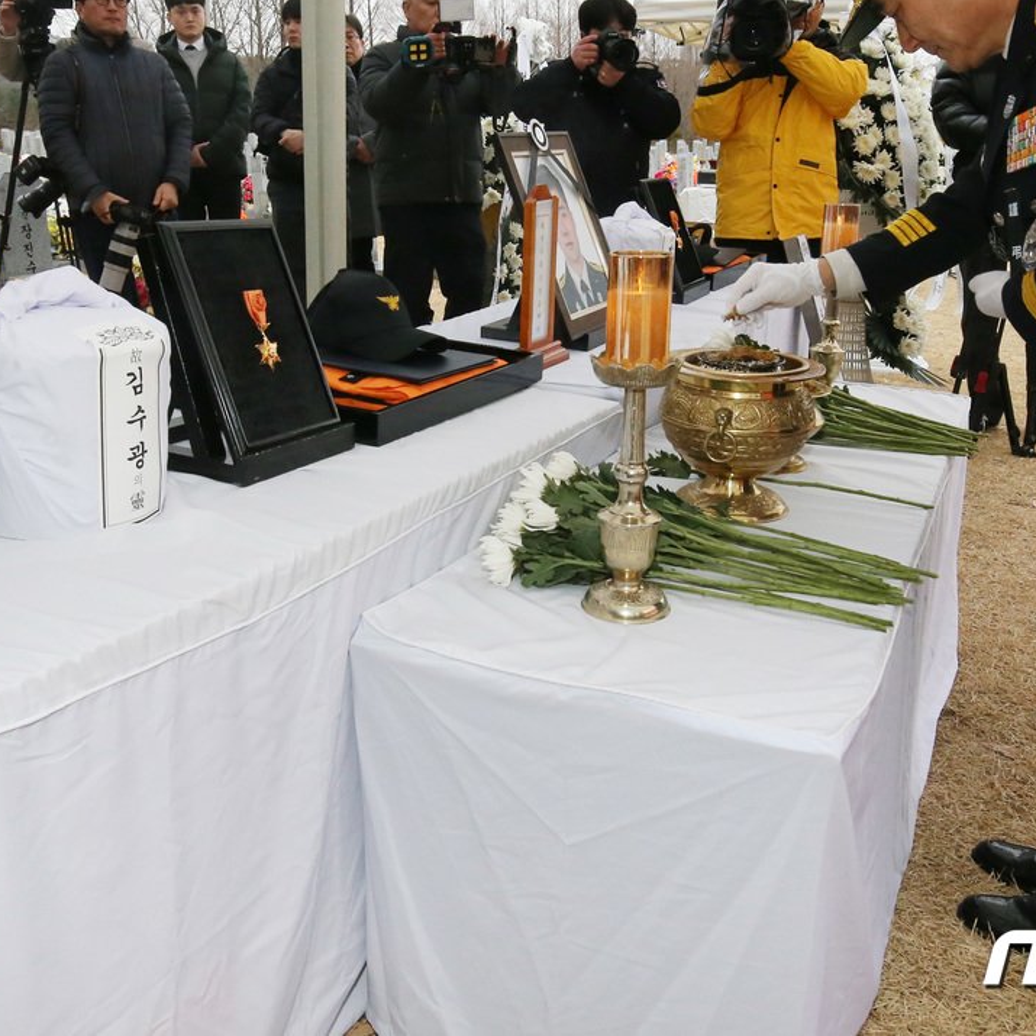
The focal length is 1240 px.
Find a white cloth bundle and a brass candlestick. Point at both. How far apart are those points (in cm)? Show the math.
White cloth bundle: pixel (54, 407), depth ≈ 120.1 cm
Brass candlestick: pixel (629, 504), depth ≈ 129.0 cm
Difference across the image ≈ 58.2 cm
Depth difference = 129.0 - 120.1 = 8.9 cm
Straight-line distance = sqrt(difference across the image^2 + depth difference^2) = sqrt(58.2^2 + 8.9^2) = 58.9 cm
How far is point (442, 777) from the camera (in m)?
1.260
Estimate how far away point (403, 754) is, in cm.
129.1
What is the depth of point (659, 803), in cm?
114.0
